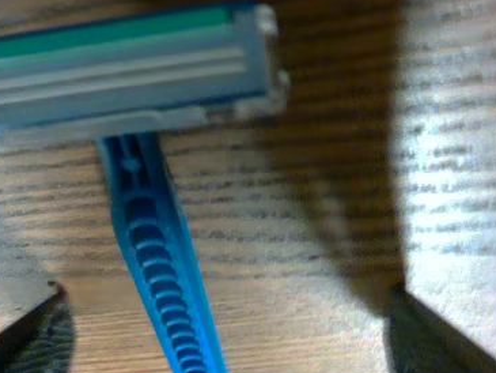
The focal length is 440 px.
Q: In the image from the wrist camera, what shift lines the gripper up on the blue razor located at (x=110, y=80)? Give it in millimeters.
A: 10 mm left / 59 mm up
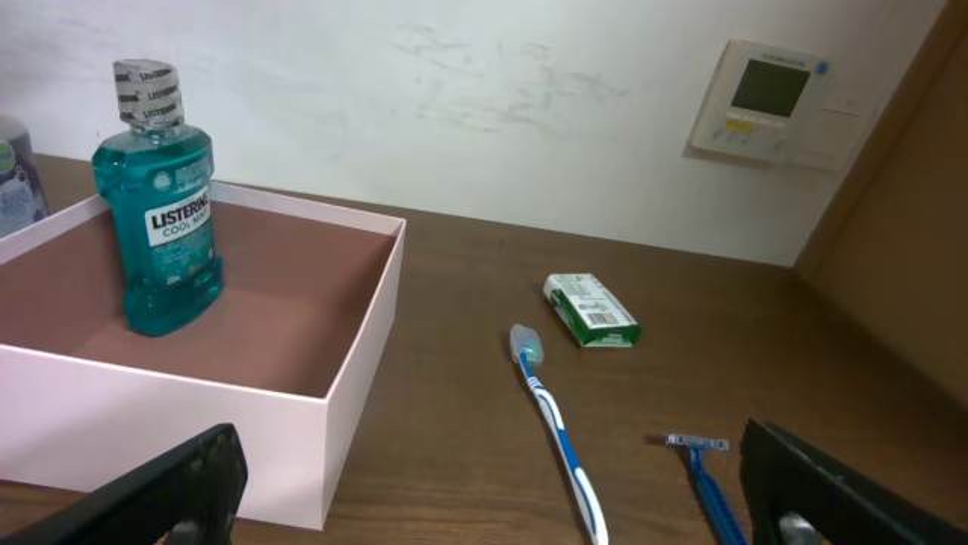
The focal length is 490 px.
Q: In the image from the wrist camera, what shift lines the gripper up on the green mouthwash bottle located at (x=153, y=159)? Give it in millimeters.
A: 192 mm left / 12 mm up
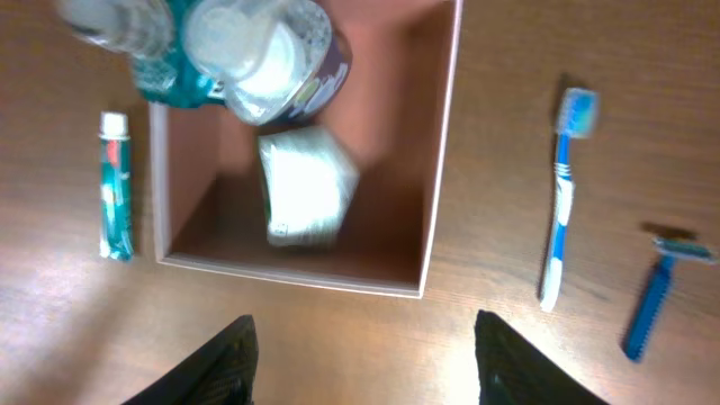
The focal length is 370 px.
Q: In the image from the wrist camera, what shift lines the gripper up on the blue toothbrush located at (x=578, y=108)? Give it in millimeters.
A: 174 mm right / 19 mm up
